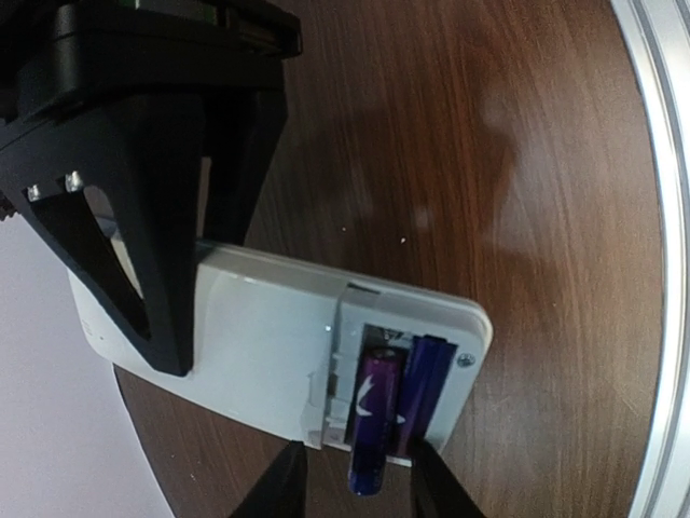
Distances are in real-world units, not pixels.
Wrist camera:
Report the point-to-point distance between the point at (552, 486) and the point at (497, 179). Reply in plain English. Somewhere around 20.8 cm.
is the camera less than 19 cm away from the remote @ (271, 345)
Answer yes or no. yes
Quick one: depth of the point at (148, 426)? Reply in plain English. It's about 49.1 cm away.
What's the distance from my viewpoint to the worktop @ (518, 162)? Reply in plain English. Its depth is about 18.0 cm.
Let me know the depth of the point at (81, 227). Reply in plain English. The point at (81, 227) sits about 7.9 cm away.
